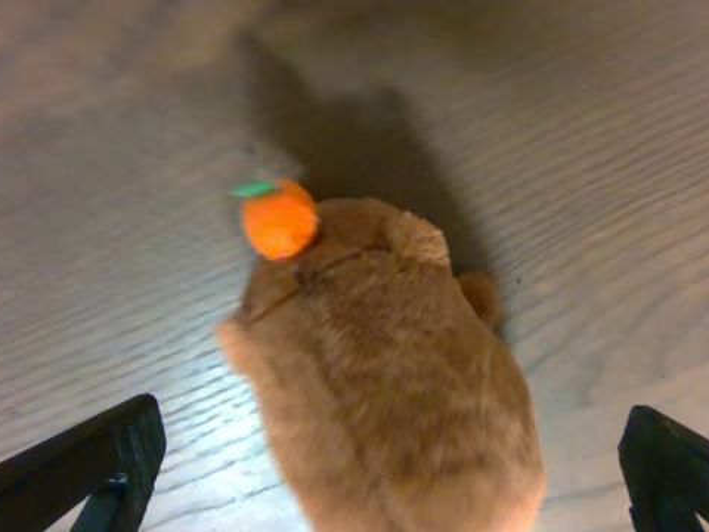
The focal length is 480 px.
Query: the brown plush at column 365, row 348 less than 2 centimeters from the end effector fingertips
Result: No.
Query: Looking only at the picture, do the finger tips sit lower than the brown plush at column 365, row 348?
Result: Yes.
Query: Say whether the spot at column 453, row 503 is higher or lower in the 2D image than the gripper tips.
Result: Lower.
